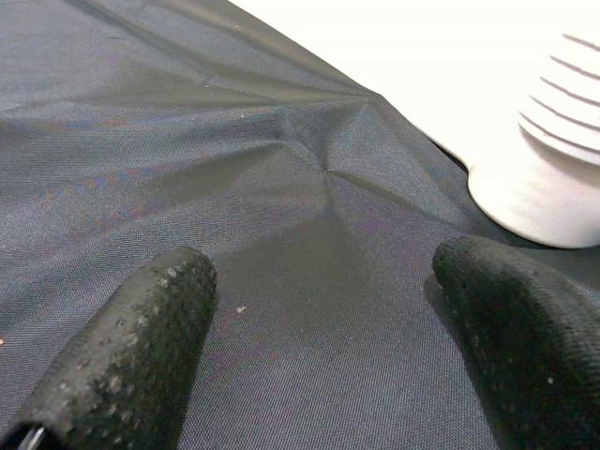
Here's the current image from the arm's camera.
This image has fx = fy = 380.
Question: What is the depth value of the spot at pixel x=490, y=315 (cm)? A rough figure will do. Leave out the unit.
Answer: 8

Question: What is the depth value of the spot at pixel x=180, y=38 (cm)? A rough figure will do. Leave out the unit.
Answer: 25

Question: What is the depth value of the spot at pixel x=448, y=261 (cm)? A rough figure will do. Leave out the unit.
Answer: 10

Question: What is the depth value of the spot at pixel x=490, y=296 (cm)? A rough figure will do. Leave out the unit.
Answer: 8

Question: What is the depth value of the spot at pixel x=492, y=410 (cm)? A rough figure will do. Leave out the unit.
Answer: 9

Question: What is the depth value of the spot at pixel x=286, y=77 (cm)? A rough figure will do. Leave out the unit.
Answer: 22

